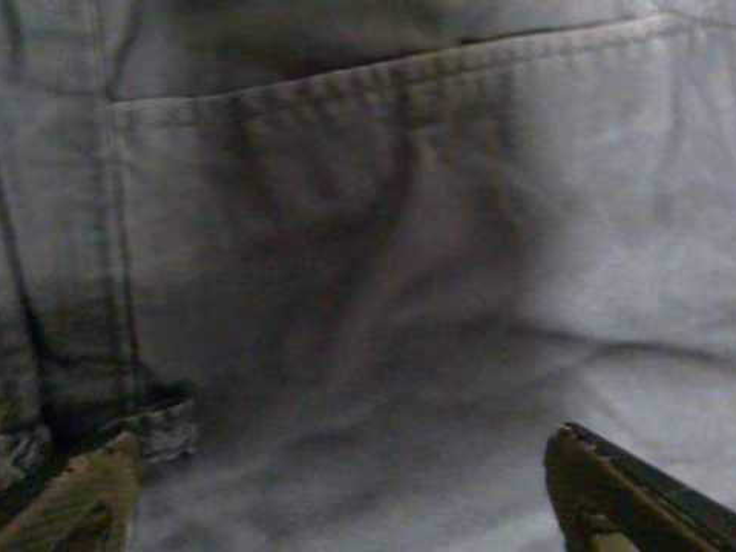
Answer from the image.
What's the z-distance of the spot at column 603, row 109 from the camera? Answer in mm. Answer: Around 158 millimetres.
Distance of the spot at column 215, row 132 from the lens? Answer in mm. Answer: The depth is 113 millimetres.
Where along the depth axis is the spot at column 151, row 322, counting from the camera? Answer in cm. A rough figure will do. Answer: It's about 11 centimetres away.
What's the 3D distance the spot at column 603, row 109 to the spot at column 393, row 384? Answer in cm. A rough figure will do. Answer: Looks like 11 centimetres.
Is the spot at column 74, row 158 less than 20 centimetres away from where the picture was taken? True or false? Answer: true
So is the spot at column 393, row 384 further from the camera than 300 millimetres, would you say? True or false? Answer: false
